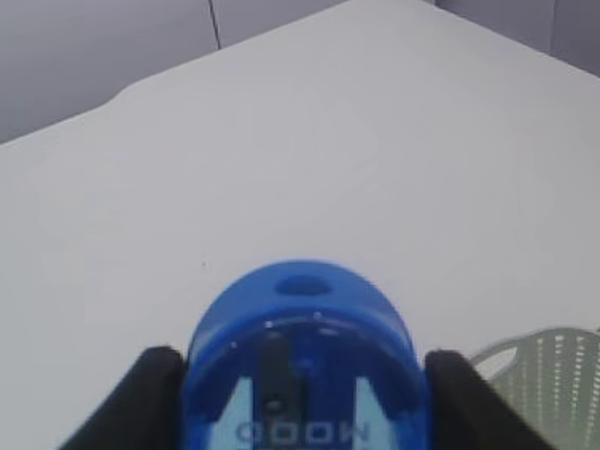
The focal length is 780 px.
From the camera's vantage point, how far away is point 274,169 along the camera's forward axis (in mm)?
771

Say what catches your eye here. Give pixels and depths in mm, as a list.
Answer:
- blue pencil sharpener [304, 409]: 107 mm

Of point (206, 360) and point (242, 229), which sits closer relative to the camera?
point (206, 360)

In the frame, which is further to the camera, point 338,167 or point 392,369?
point 338,167

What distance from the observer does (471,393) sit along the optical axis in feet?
0.34

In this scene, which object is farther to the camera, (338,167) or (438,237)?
(338,167)

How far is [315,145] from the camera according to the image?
2.608 feet

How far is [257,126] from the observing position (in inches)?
32.87

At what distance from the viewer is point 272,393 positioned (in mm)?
106

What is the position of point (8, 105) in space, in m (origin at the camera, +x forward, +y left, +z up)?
(0.853, 0.319, 0.131)

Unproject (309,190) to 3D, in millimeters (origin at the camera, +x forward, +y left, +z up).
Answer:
(738, -9, 33)

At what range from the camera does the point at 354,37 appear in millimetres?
976

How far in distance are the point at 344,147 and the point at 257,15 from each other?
0.878 ft

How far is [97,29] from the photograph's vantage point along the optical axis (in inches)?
33.82

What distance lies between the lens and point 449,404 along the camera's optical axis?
10.0 cm

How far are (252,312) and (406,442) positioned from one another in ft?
0.09

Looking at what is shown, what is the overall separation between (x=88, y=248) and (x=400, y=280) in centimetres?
28.2

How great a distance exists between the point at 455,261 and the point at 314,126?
0.25 meters
